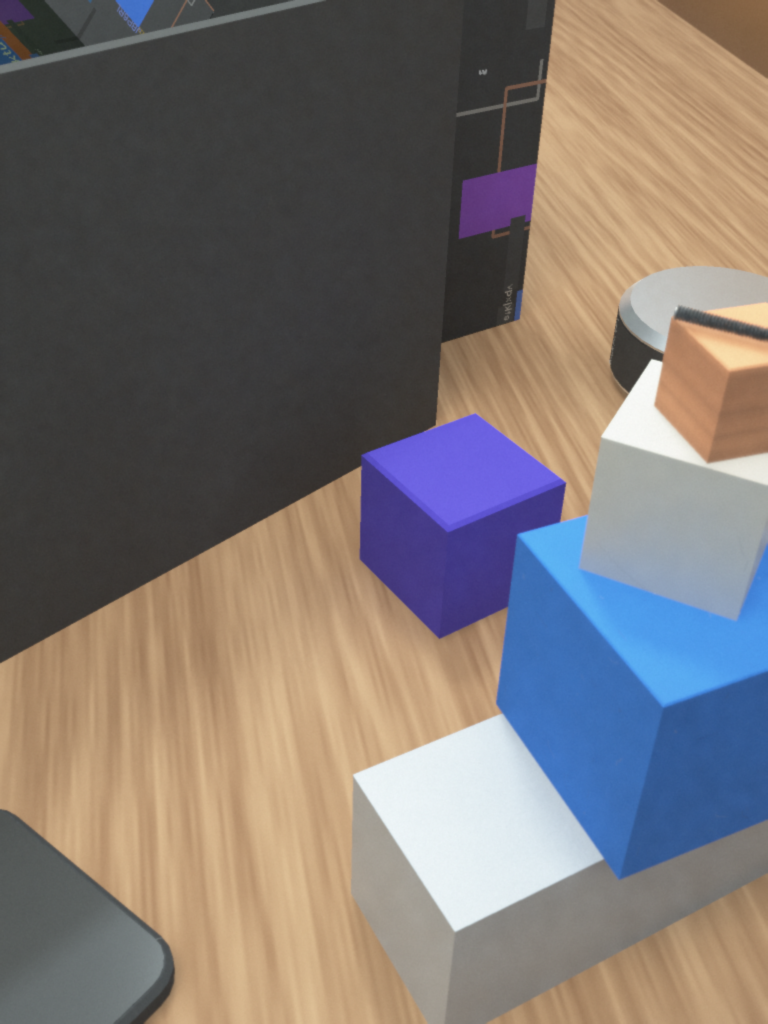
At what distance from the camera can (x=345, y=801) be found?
0.316 metres

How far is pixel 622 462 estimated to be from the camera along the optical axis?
22.1cm

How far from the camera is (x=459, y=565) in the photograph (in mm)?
350

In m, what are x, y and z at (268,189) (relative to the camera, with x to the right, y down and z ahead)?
(-0.034, -0.096, 0.342)

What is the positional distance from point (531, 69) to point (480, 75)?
25 millimetres

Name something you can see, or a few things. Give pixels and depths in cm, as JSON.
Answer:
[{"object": "bolt", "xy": [721, 323], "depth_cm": 20.8}]

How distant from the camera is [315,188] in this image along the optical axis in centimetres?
35.6

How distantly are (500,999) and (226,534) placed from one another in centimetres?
19.1

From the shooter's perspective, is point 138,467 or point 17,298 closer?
point 17,298

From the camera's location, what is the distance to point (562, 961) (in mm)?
269

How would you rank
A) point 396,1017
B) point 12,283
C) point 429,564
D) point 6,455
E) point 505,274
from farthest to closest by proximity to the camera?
point 505,274 > point 429,564 > point 6,455 > point 12,283 > point 396,1017

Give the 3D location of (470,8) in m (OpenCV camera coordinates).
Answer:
(0.032, -0.187, 0.428)

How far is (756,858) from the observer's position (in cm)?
29.2

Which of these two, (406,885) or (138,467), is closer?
(406,885)

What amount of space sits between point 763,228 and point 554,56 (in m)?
0.306

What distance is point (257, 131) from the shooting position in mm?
329

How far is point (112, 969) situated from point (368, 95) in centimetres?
25.5

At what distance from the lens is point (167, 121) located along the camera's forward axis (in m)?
0.306
